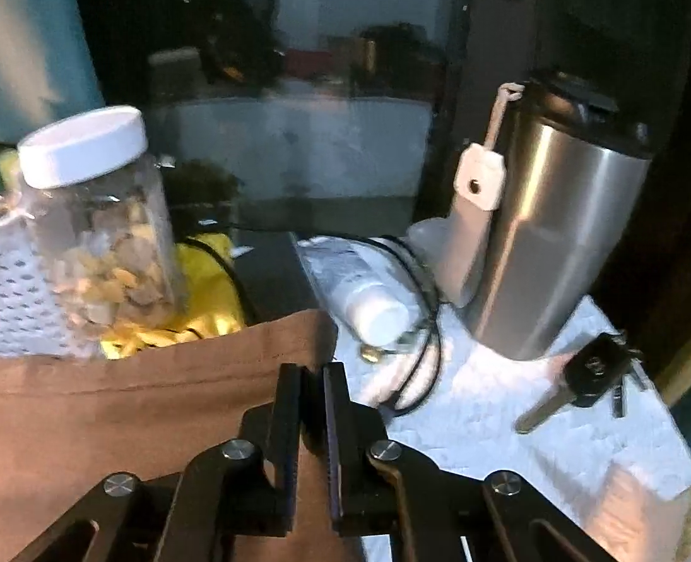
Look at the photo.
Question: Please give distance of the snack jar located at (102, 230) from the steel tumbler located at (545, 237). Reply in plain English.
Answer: The distance separating the snack jar located at (102, 230) and the steel tumbler located at (545, 237) is roughly 8.6 inches.

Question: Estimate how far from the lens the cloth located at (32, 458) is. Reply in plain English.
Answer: The camera is separated from the cloth located at (32, 458) by 5.1 inches.

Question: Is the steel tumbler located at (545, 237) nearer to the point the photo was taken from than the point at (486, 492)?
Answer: no

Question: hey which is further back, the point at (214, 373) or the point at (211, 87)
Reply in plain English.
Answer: Of the point at (214, 373) and the point at (211, 87), the more distant from the viewpoint is the point at (211, 87).

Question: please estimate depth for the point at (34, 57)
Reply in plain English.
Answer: The point at (34, 57) has a depth from the camera of 5.3 inches.

